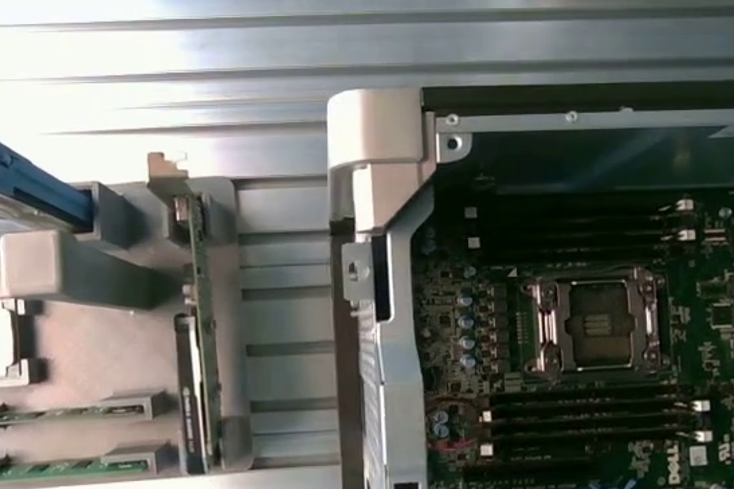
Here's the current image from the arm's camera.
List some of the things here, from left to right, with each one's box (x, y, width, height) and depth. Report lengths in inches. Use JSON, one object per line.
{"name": "gray plastic block", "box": [0, 231, 160, 78], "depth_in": 9.0}
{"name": "gray plastic block", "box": [72, 181, 64, 69], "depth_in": 13.7}
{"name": "gray plastic block", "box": [101, 442, 77, 32], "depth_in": 13.7}

